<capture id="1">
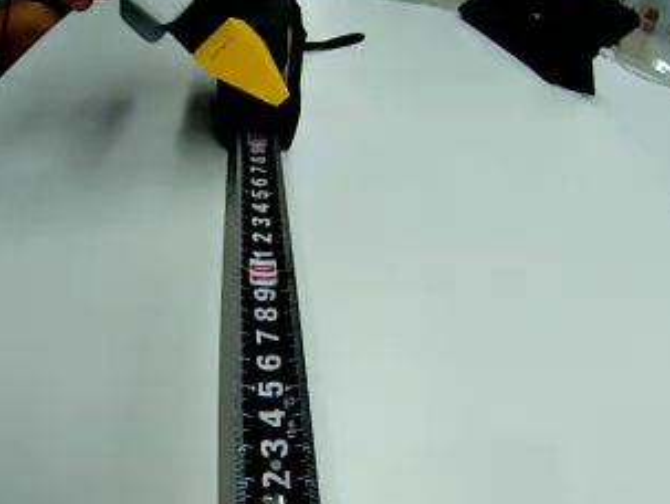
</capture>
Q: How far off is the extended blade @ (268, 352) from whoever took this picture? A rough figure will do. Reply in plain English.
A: From the lens, the extended blade @ (268, 352) is about 15 centimetres away.
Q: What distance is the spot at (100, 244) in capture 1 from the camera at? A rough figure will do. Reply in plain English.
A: The spot at (100, 244) in capture 1 has a depth from the camera of 19 centimetres.
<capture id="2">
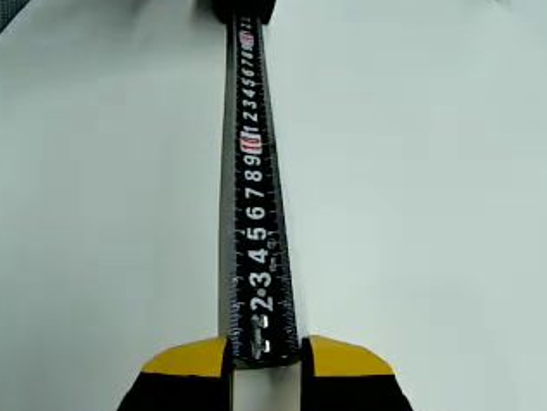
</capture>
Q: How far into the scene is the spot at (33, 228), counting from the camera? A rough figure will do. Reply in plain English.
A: The camera depth at the spot at (33, 228) is 15 centimetres.
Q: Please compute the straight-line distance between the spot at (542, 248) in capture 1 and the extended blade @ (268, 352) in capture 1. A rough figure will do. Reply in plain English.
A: The distance separating the spot at (542, 248) in capture 1 and the extended blade @ (268, 352) in capture 1 is roughly 17 centimetres.
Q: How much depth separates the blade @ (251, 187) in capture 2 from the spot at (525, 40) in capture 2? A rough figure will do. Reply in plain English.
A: The extra depth of the spot at (525, 40) in capture 2 over the blade @ (251, 187) in capture 2 is 16 centimetres.
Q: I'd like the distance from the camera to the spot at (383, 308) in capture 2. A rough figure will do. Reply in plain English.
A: The camera is separated from the spot at (383, 308) in capture 2 by 15 centimetres.
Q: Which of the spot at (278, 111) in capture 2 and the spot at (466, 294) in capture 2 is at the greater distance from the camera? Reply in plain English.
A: When the spot at (278, 111) in capture 2 and the spot at (466, 294) in capture 2 are compared by camera distance, the farther is the spot at (278, 111) in capture 2.
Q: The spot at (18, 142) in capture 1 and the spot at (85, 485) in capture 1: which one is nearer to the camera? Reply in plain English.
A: Checking the spot at (18, 142) in capture 1 against the spot at (85, 485) in capture 1, the one with less depth is the spot at (85, 485) in capture 1.
